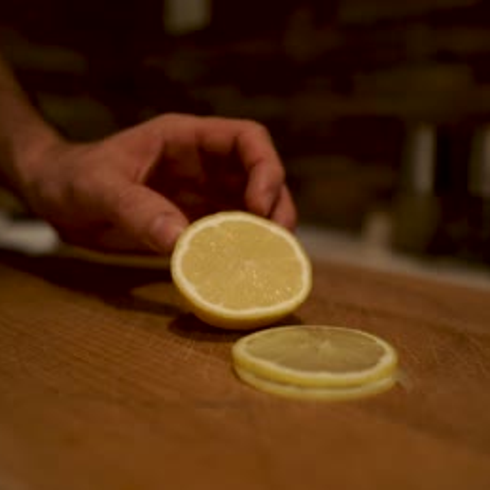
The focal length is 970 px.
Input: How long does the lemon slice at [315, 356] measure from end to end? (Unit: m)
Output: 0.057 m.
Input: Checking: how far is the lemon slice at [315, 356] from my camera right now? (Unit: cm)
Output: 33.8 cm.
